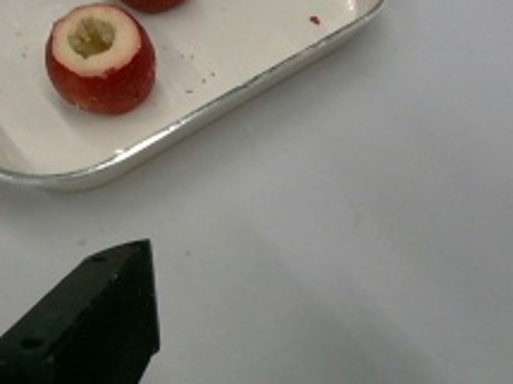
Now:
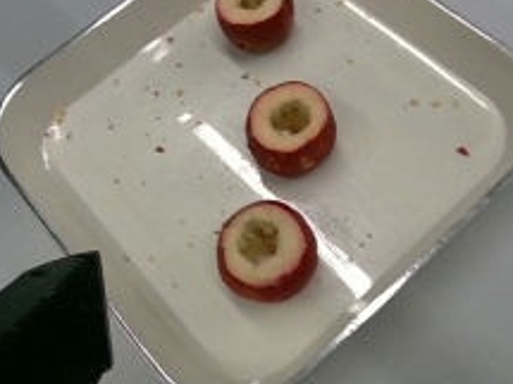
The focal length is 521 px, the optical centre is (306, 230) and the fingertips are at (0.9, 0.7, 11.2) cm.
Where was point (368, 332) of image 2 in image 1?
[197, 158]
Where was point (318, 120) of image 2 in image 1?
out of view
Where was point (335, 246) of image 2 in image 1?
[176, 79]
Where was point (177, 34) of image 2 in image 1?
out of view
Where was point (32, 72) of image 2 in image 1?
out of view
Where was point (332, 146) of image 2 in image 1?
out of view
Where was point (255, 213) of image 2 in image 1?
[94, 12]
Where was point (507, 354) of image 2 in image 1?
[326, 192]
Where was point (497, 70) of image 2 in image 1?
out of view
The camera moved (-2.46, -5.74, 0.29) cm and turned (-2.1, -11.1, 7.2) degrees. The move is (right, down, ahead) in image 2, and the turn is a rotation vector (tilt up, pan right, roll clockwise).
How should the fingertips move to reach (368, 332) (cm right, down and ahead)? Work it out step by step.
In image 1: (197, 158)
Lens distortion: small
Corrected for the turn = (197, 158) rotated by (2.1, 11.1, -7.2) degrees = (290, 148)
Parallax in y = 148 − 332 = -184 px
Pixels from centre = 148 − 230 = -82 px
Depth = (focal length × move down − pixels from centre × move ahead) ÷ parallax = (521 × (-5.74) − (-82) × 0.29) ÷ (-184) = (-2990.54 − (-23.78)) ÷ (-184) = -2966.76 ÷ (-184) = 16.1 cm
Right of the camera = (x − centre x) × depth ÷ focal length = (368 − 306) × 16.1 ÷ 521 = 1.9 cm
Down from the camera = (y − centre y) × depth ÷ focal length = (332 − 230) × 16.1 ÷ 521 = 3.2 cm
From the fingertips = (right, down, depth) − fingertips = (1.9, 3.2, 16.1) − (0.9, 0.7, 11.2) = (1.0, 2.5, 4.9) cm
Would closing now pinch that exact spot? no
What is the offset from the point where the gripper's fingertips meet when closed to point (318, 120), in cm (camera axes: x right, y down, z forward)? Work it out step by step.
In image 1: out of view, so can't triangulate
Estimated depth ≈ 16.4 cm
Right of the camera = (x − centre x) × depth ÷ focal length = (318 − 306) × 16.4 ÷ 521 = 0.4 cm
Down from the camera = (y − centre y) × depth ÷ focal length = (120 − 230) × 16.4 ÷ 521 = -3.5 cm
From the fingertips = (right, down, depth) − fingertips = (0.4, -3.5, 16.4) − (0.9, 0.7, 11.2) = (-0.5, -4.2, 5.2) cm
Would closing now pinch that exact spot? no
